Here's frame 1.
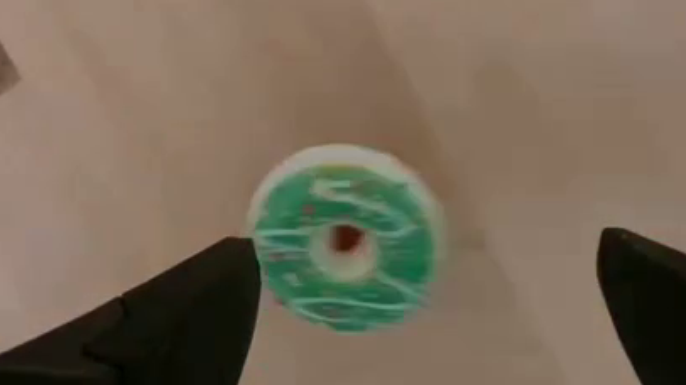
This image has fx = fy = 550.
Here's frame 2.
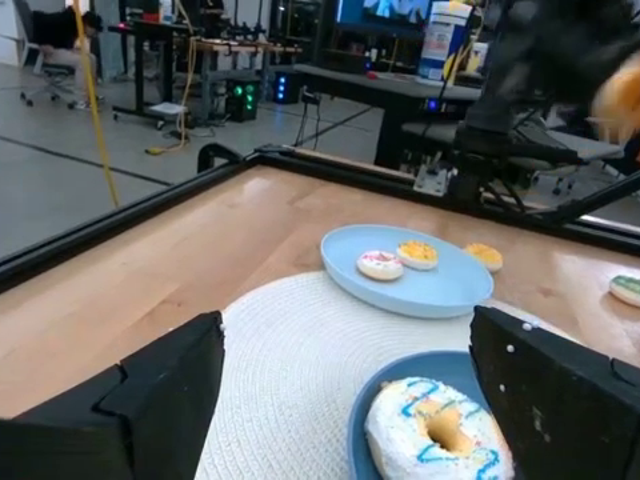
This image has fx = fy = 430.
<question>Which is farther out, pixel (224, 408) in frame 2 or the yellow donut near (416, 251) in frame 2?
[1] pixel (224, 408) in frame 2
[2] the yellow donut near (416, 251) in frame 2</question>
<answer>2</answer>
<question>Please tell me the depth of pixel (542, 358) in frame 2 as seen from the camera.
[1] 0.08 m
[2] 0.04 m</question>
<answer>1</answer>
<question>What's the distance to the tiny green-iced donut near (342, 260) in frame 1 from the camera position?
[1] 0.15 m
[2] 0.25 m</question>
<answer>1</answer>
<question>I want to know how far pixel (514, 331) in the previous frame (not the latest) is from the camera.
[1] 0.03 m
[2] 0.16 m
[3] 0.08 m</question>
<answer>2</answer>
